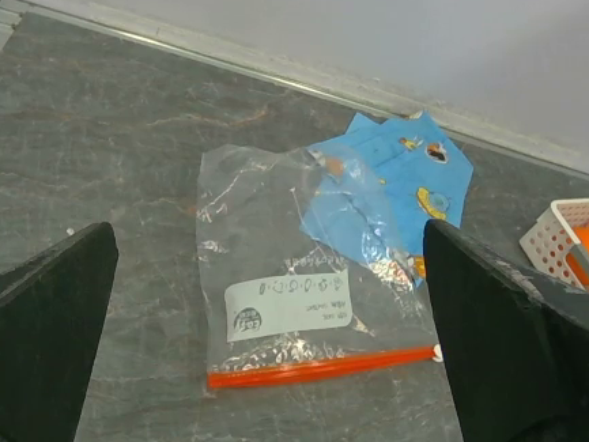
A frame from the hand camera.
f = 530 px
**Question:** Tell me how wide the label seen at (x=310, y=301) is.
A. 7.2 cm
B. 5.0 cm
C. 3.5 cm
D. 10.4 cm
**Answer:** B.

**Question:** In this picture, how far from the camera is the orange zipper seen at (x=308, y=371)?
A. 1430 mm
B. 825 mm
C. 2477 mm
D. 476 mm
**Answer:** D.

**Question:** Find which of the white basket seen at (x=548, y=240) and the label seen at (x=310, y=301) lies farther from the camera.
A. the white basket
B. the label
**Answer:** A.

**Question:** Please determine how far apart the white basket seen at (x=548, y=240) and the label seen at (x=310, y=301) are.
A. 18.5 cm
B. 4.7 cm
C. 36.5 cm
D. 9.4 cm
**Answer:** C.

